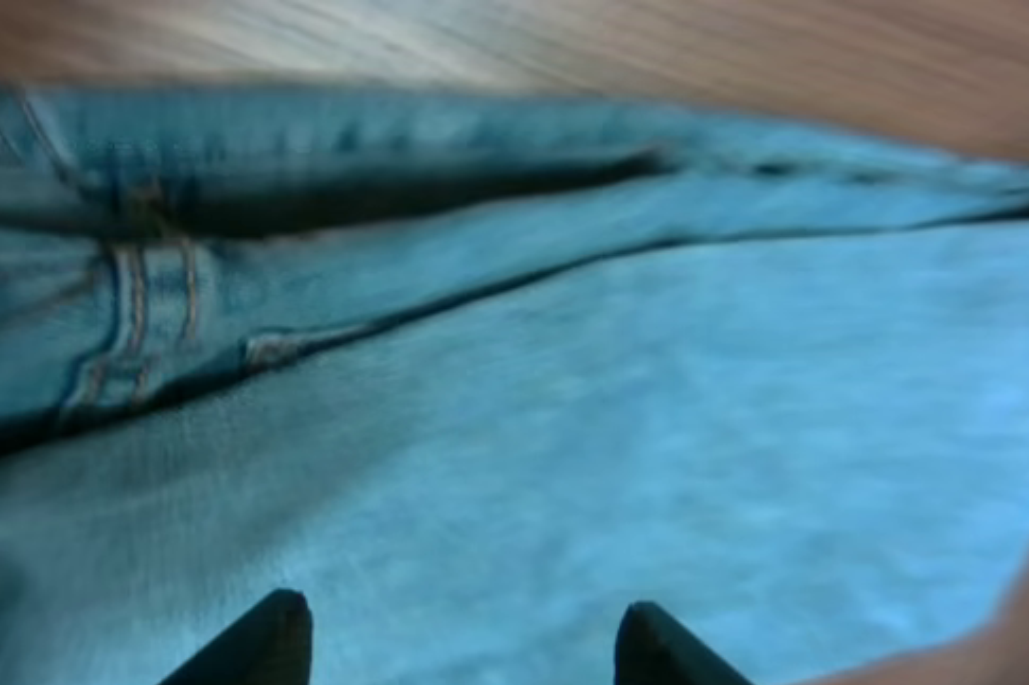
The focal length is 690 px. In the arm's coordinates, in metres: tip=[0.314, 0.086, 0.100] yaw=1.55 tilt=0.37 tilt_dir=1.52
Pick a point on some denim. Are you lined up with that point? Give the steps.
Denim: pixel (482, 363)
Going straight down, the gripper lands at: (324, 346)
Gap right in the picture ≈ 0.044 m
Gap up in the picture ≈ -0.011 m
Picture right, in the arm's axes = (cos(yaw), sin(yaw)) = (cos(1.55), sin(1.55)) = (0.021, 1.000)
Picture up, in the arm's axes = (-sin(yaw), cos(yaw)) = (-1.000, 0.021)
Move = gap right · picture right + gap up · picture up = 0.044 · (0.021, 1.000) + (-0.011) · (-1.000, 0.021) = (0.012, 0.044) m
Target = tip + move = (0.314, 0.086) + (0.012, 0.044) = (0.326, 0.130) m
Length of the move = √(0.012² + 0.044²) = 0.046 m
Lined up (within 0.02 m)? 0.046 ≥ 0.02, so no
